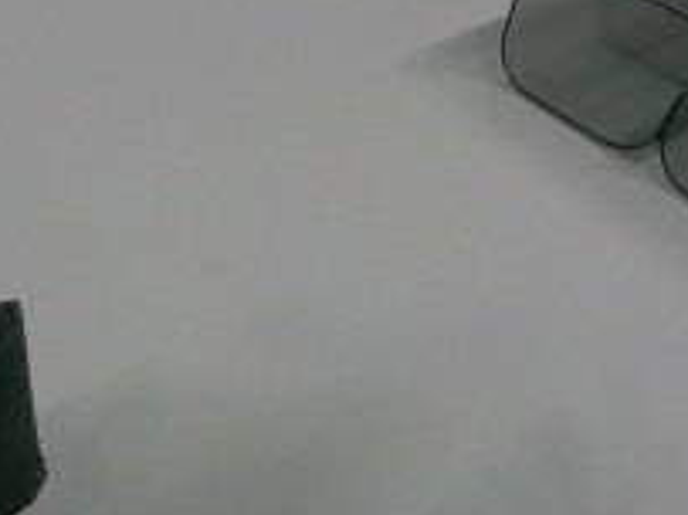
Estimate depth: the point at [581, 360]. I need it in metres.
0.17 metres
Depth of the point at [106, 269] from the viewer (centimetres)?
17 centimetres
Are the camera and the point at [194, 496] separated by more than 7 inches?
no
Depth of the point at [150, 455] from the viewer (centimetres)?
14 centimetres
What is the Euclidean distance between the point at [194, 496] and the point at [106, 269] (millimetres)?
61 millimetres
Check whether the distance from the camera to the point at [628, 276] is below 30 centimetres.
yes
